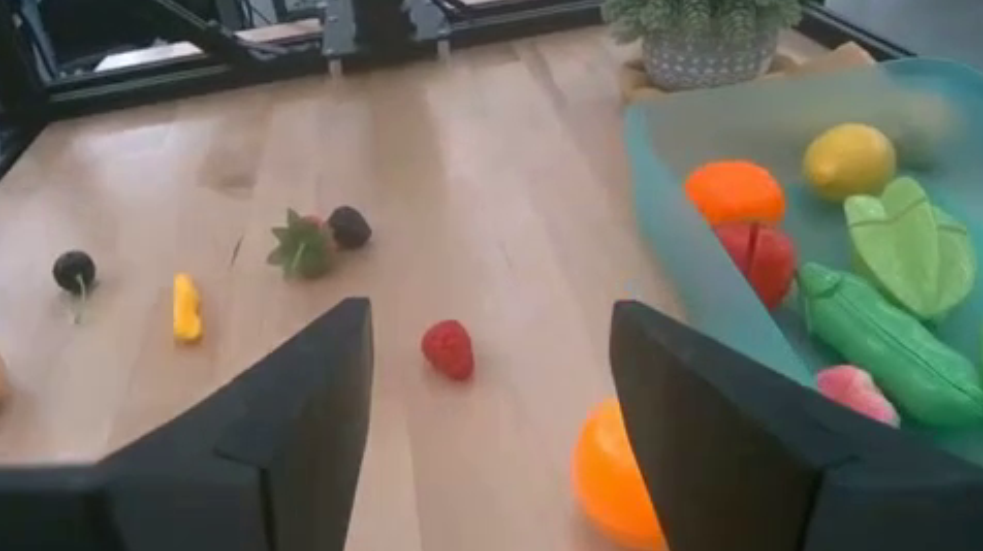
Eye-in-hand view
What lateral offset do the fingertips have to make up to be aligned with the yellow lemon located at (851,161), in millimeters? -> 214 millimeters right, approximately.
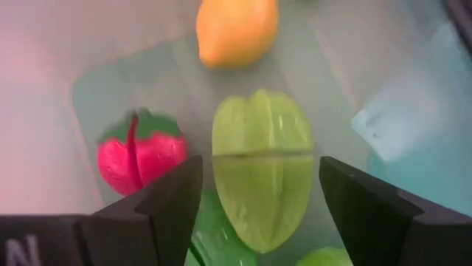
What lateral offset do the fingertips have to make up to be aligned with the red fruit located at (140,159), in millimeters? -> 53 millimeters left, approximately.
